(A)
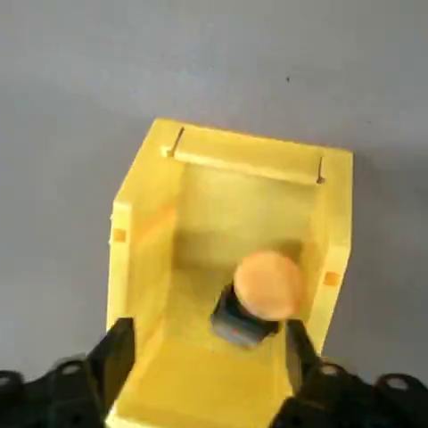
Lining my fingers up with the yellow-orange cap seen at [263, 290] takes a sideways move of one inch right.
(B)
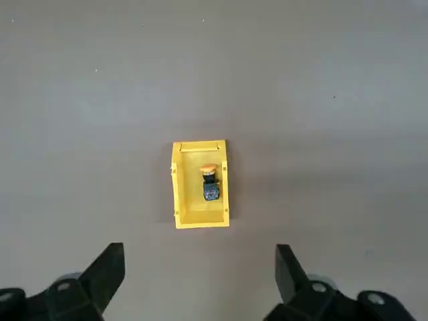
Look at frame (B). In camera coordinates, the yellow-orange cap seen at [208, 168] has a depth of twenty-three inches.
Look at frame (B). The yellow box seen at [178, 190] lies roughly sixteen inches from the fingertips.
